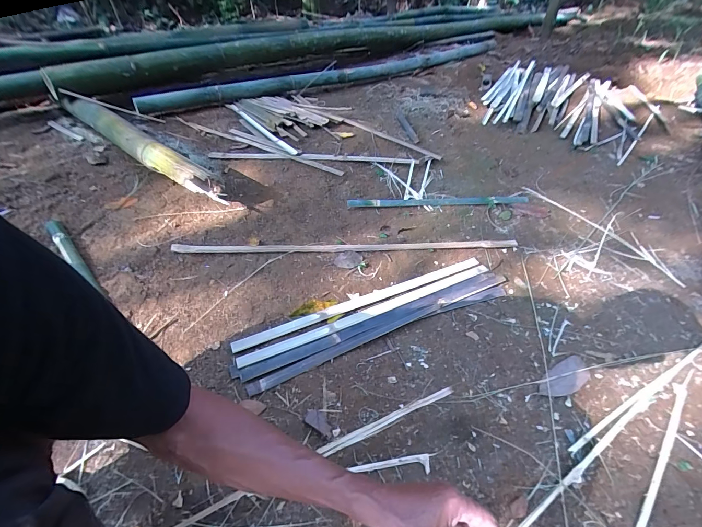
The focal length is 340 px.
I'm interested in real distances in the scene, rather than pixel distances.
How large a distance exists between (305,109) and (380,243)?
87.2 cm

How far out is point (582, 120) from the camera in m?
1.68

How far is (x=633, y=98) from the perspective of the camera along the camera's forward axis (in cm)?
187.4

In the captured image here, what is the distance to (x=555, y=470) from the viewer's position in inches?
23.80

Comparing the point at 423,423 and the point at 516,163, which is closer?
the point at 423,423

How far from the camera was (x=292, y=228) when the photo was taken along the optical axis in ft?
3.49

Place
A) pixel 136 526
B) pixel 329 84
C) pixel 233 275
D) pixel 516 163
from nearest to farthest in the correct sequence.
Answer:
pixel 136 526 < pixel 233 275 < pixel 516 163 < pixel 329 84

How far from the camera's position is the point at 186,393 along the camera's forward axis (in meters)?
0.33

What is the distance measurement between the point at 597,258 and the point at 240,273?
107.0 cm

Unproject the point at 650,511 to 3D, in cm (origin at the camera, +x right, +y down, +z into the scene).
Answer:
(50.5, 41.8, 56.6)

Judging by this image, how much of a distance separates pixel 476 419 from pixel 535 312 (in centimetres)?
36.8

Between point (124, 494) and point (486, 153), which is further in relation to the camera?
point (486, 153)

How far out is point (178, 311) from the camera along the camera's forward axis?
32.42 inches

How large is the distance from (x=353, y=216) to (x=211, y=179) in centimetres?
45.4

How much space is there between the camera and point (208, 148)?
1.43 meters

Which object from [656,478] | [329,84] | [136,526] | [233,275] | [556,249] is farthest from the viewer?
[329,84]

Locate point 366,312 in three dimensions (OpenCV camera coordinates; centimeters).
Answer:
(4.0, 12.3, 84.4)

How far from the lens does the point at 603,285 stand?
0.97m

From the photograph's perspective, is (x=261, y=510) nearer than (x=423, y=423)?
Yes

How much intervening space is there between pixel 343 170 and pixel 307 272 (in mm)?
543

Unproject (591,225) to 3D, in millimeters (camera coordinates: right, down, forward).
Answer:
(807, -127, 1127)

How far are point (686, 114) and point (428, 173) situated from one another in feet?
4.82

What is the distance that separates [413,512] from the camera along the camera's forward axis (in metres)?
0.32
